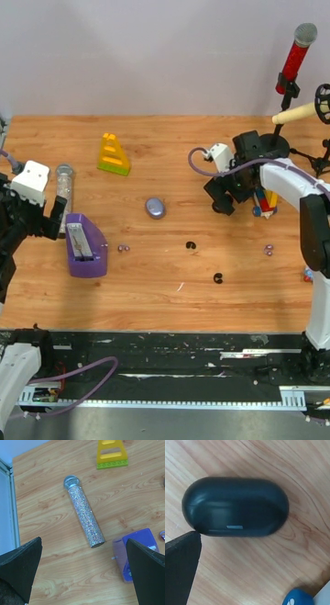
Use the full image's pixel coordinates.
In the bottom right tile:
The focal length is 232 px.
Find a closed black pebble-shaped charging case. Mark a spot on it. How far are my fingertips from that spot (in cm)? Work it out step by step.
Where the fingertips would meet: pixel (267, 538), depth ≈ 14.9 cm
Closed black pebble-shaped charging case: pixel (235, 506), depth ≈ 14.0 cm
Forward = object depth − fingertip depth = 14.0 − 14.9 = -0.9 cm
Right of the fingertips ≈ -1.9 cm
Down from the fingertips ≈ -2.1 cm
Distance = √(forward² + right² + down²) = √((-0.9)² + (-1.9)² + (-2.1)²) = 3.0 cm
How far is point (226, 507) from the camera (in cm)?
14.0
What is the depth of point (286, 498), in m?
0.153
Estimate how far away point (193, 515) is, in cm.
14.1
